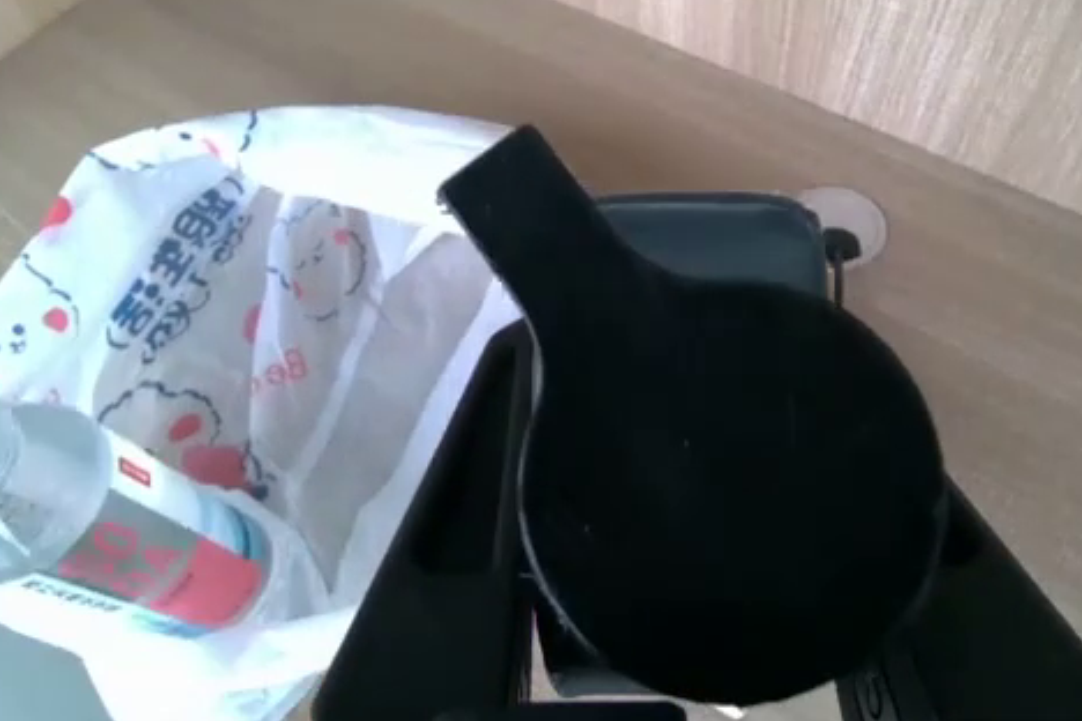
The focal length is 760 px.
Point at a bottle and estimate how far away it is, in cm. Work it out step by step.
Location: (35, 507)
Edges: (56, 599), (105, 428)
Apparent size = √((105 - 56)² + (599 - 428)²) = 178 px
Real size ≈ 5.4 cm
Depth = focal length · real size / apparent size = 760 · 5.4 / 178 = 23.1 cm
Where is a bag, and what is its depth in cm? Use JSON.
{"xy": [253, 303], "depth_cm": 42.6}
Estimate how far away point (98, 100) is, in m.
0.538
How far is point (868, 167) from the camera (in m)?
0.452
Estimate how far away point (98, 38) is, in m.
0.572
